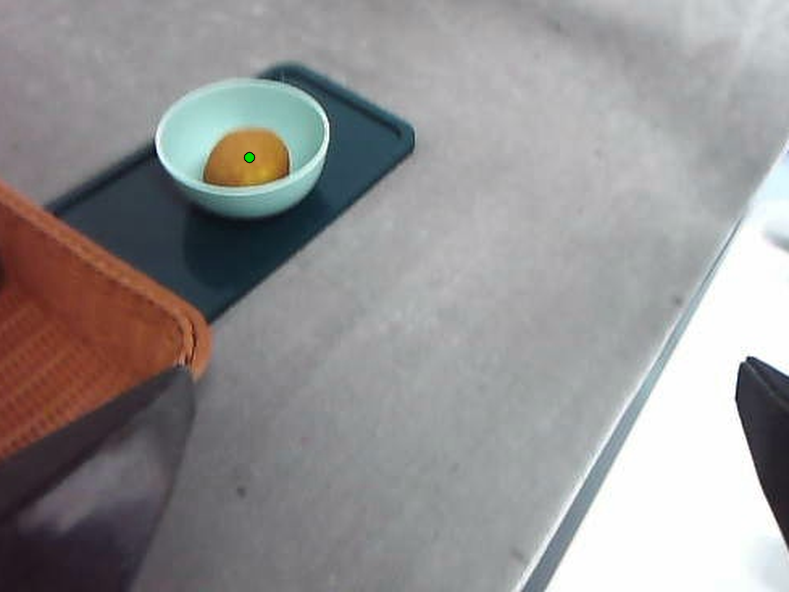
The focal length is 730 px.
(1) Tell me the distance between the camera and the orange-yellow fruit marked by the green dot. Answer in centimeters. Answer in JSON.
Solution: {"answer_cm": 53.1}
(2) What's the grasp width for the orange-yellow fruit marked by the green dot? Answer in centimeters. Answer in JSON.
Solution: {"answer_cm": 5.7}
